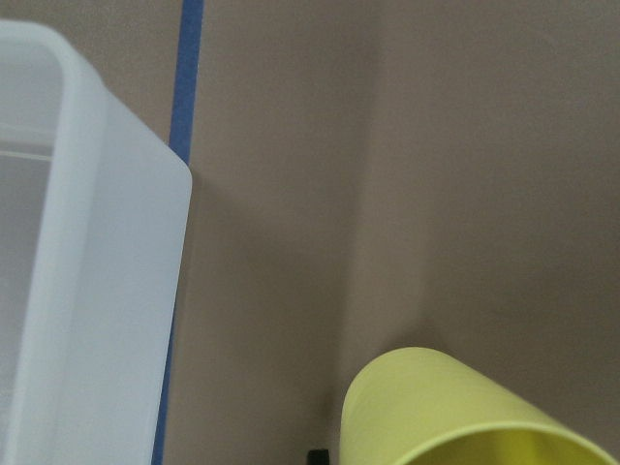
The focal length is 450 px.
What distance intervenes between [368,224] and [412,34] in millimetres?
86

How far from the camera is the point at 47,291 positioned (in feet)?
0.331

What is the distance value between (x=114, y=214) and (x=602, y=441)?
0.205 m

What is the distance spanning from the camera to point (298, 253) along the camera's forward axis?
19.7cm

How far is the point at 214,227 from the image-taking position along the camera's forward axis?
201 mm

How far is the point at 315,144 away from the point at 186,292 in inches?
3.41

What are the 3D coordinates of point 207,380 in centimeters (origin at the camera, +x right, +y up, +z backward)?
(-4.5, -6.3, -19.7)

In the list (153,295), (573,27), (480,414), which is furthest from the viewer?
(573,27)

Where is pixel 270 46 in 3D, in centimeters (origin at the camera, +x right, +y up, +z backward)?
(-1.8, 8.5, -20.3)

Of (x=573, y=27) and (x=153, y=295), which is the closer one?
(x=153, y=295)

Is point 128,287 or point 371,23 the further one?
point 371,23

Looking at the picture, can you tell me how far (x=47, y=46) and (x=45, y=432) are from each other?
8.9 cm

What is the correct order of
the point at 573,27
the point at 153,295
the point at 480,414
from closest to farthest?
the point at 480,414 → the point at 153,295 → the point at 573,27

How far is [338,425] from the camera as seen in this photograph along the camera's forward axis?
0.631 ft

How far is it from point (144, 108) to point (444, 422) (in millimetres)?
177

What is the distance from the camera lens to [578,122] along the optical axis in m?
0.191

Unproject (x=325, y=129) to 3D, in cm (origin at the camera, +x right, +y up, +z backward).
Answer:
(0.7, 4.7, -19.9)

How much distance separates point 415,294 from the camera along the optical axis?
0.193 m

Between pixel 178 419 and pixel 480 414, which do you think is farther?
pixel 178 419

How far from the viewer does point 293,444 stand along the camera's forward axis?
19.3 centimetres

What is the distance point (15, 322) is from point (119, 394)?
89mm

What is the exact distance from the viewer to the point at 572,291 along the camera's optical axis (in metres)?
0.188

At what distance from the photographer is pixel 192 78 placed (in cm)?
20.5
